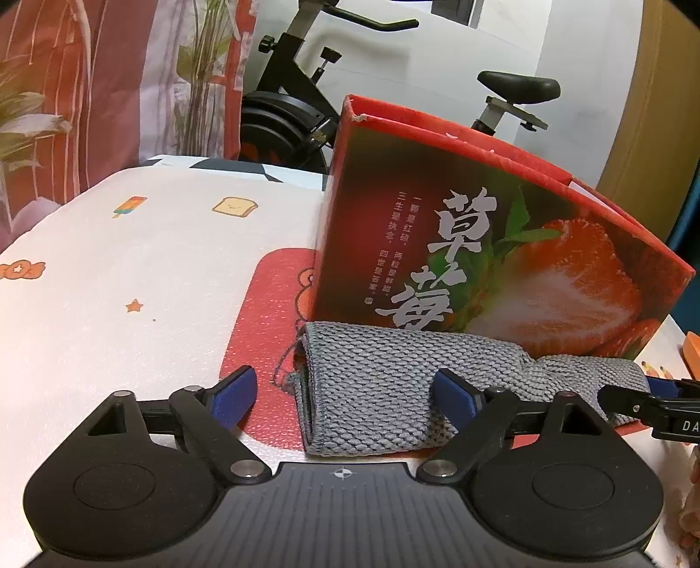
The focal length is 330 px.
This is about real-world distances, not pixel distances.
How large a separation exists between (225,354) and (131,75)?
0.390 m

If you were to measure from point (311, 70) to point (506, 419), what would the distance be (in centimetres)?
117.3

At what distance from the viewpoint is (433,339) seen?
0.558 ft

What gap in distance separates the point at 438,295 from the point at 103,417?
157mm

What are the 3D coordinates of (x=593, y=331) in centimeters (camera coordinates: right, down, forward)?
(18.0, 2.7, 18.4)

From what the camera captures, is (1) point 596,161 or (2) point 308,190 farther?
(1) point 596,161

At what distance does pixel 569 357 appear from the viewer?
0.191 metres

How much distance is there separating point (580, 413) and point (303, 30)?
3.053 feet

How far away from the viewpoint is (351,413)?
0.137 metres

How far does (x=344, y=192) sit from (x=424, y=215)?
37 mm

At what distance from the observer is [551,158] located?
79.4cm

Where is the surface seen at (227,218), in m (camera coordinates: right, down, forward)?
(-0.110, -0.072, 0.290)

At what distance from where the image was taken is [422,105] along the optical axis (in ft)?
3.207

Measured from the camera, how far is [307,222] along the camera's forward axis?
1.028ft

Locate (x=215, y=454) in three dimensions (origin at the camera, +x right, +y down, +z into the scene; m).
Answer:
(-0.029, 0.036, 0.063)

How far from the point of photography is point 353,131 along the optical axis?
0.119 meters

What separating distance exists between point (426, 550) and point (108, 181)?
448mm

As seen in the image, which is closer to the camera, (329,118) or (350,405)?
(350,405)

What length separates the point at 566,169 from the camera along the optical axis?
2.363 feet

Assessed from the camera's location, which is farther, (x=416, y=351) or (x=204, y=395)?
(x=416, y=351)

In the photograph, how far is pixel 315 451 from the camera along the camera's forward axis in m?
0.129

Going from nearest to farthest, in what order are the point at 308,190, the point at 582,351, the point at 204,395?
the point at 204,395 → the point at 582,351 → the point at 308,190

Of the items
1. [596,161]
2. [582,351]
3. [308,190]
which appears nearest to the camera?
[582,351]
